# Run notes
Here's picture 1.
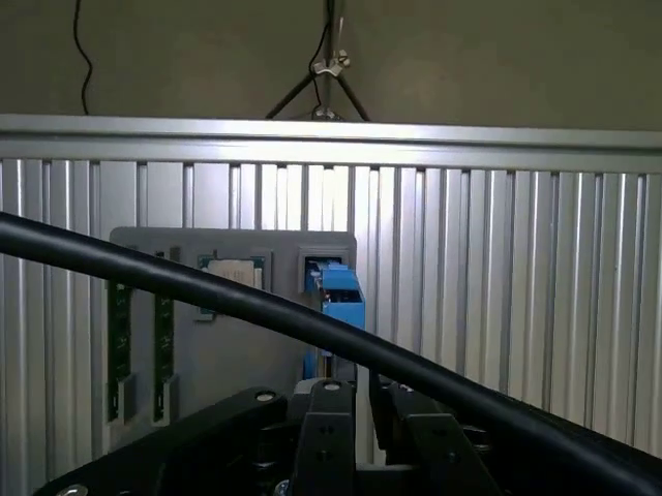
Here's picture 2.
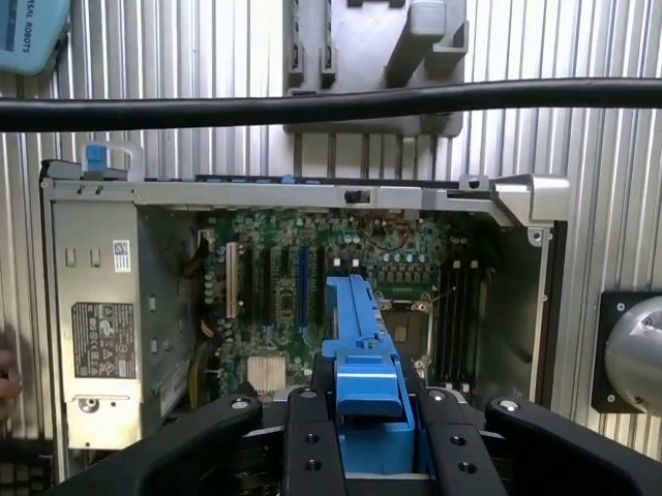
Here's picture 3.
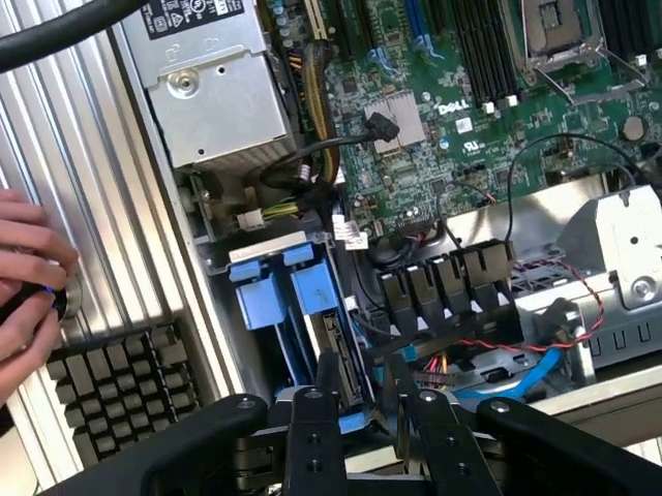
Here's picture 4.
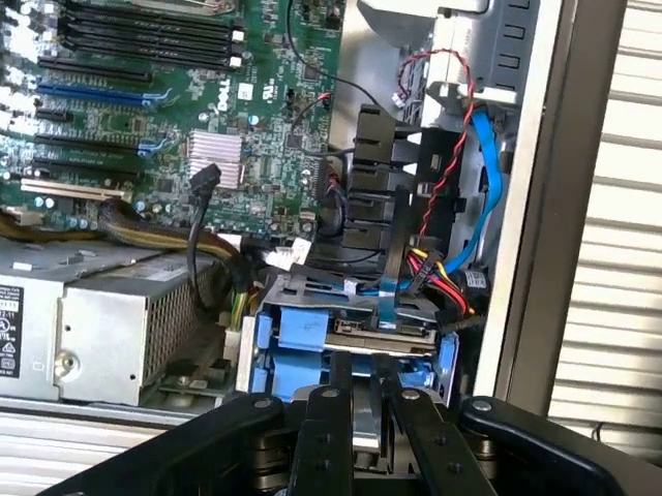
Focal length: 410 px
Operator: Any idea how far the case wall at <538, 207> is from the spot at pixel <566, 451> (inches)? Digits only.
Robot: 6.2
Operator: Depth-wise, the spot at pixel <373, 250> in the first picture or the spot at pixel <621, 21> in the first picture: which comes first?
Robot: spot at pixel <373, 250> in the first picture
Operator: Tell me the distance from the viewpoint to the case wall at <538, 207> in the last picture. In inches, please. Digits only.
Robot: 8.4
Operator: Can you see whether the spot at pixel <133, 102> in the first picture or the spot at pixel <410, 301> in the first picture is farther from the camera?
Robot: spot at pixel <133, 102> in the first picture
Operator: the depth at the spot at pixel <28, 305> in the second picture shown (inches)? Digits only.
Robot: 19.6
